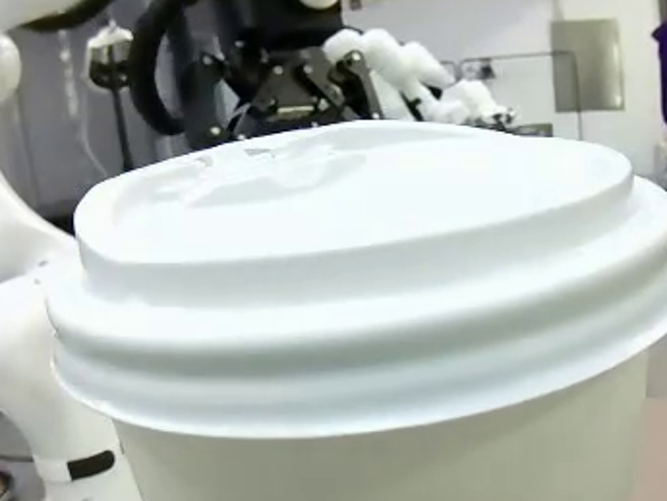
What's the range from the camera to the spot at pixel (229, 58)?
~18.4 inches
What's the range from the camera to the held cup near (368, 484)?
~2.5 inches
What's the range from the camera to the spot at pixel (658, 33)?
~156.5 inches
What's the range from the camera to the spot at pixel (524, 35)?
~224.3 inches
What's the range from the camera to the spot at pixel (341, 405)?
~2.4 inches
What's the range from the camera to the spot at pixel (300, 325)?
~2.4 inches
